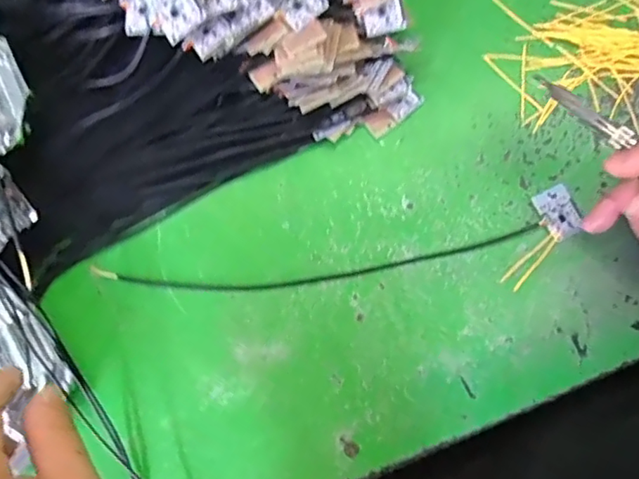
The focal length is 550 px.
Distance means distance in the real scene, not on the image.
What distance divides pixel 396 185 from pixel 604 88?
15.3cm

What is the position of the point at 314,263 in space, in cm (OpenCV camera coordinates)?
(-0.3, 1.5, 34.8)

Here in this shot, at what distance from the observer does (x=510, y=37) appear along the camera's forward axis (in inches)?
14.92

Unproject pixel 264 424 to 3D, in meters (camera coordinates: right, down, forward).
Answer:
(-0.033, 0.110, 0.331)

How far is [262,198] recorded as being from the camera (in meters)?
0.353

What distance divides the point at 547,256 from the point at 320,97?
17.3cm

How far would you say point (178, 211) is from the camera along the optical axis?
1.154 feet

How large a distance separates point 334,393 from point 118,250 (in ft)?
0.529

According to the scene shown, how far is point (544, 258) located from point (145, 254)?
9.84 inches

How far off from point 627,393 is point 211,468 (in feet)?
0.912

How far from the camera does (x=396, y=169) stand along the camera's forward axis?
0.359m

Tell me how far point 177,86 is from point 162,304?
13.4cm

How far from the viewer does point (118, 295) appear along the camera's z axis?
13.54 inches

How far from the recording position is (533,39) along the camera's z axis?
0.373m

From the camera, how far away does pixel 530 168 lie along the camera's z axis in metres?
0.360

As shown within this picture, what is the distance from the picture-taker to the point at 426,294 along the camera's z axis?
34.4 centimetres

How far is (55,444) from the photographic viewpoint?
0.236 metres

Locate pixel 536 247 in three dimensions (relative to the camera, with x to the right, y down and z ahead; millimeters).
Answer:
(137, 5, 349)
